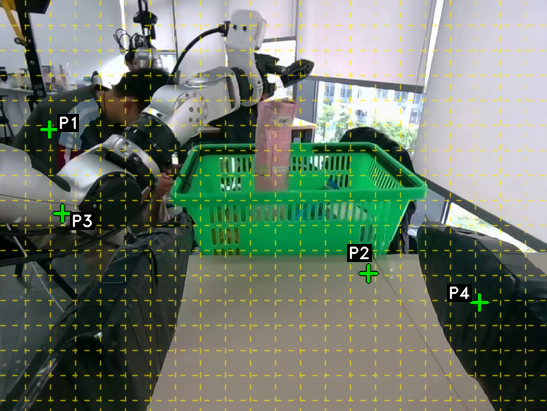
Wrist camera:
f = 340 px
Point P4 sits 7.0 centimeters from the camera.
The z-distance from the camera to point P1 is 105.5 centimeters.
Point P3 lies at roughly 31.8 centimeters from the camera.
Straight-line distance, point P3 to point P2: 42.9 centimeters.
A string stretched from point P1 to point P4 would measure 125.6 centimeters.
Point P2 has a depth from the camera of 53.3 centimeters.
